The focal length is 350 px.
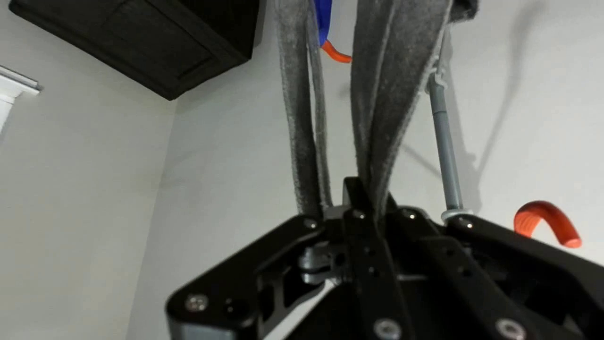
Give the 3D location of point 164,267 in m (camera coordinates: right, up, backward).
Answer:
(-0.539, -0.374, -1.339)

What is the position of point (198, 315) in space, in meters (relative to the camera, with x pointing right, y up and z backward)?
(-0.025, -0.034, -0.082)

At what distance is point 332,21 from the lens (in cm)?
121.8

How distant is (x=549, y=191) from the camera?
2.182 ft

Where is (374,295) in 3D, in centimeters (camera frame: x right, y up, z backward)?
(1.6, -2.9, -8.0)

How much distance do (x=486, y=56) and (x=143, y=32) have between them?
3.612ft

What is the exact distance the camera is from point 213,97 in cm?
154.7

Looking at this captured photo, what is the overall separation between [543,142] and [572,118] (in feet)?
0.219

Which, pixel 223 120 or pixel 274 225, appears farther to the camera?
pixel 223 120

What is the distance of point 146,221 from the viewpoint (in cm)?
149.9

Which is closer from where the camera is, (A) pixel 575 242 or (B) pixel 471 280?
(B) pixel 471 280

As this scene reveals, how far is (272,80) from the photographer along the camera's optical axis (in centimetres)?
132.9

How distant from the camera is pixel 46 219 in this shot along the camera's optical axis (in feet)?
4.023

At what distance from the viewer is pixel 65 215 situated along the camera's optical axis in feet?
4.187

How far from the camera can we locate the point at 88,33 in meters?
1.210

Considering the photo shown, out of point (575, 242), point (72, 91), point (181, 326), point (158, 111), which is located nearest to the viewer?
point (181, 326)

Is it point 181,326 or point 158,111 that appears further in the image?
point 158,111

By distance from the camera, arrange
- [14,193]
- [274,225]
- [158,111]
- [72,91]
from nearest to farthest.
[274,225] → [14,193] → [72,91] → [158,111]

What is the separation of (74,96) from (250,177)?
2.619 feet

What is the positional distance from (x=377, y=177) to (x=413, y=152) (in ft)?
2.514

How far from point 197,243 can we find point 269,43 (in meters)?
0.845

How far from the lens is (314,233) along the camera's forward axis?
0.392 ft

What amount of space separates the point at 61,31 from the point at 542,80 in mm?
1429
